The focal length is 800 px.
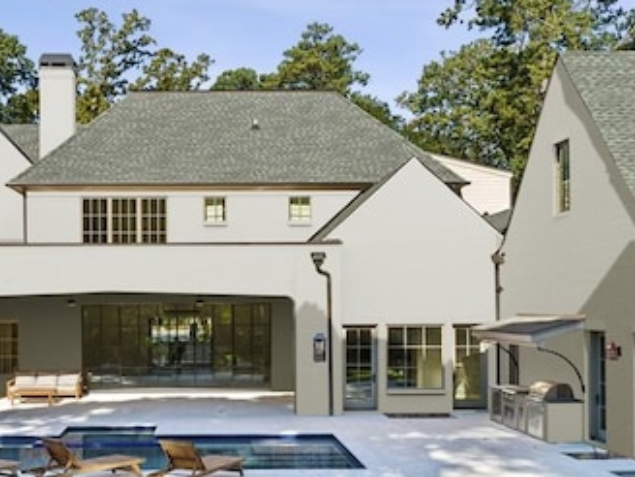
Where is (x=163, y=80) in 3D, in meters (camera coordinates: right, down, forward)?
(-11.30, -11.54, 58.88)

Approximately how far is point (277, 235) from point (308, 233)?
1025 millimetres

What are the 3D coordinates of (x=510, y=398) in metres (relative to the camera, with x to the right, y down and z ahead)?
(4.71, 3.97, 20.41)

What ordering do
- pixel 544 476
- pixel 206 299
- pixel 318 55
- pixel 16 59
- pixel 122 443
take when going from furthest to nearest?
1. pixel 318 55
2. pixel 16 59
3. pixel 206 299
4. pixel 122 443
5. pixel 544 476

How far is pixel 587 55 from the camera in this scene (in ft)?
68.4

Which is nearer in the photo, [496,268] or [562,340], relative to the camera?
[562,340]

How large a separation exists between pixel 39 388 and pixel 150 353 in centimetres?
475

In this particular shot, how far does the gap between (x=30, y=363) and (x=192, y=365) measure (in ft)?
18.9

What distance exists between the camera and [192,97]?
31.0 metres

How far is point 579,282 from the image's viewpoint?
19089 mm

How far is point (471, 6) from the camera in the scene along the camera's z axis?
4641cm

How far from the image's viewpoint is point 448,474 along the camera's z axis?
14.6m

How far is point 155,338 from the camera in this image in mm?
28227

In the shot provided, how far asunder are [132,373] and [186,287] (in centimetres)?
727

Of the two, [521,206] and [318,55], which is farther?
[318,55]

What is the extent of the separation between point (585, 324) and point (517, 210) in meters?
4.86

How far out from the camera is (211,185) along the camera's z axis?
85.7 feet

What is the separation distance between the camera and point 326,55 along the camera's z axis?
67222 millimetres

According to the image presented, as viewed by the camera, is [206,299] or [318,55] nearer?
[206,299]

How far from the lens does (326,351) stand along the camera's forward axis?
22199 millimetres

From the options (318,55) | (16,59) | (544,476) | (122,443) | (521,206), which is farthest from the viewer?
(318,55)

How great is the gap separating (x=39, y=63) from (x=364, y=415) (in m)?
17.5

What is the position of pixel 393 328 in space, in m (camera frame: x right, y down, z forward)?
(2.15, 2.59, 23.32)
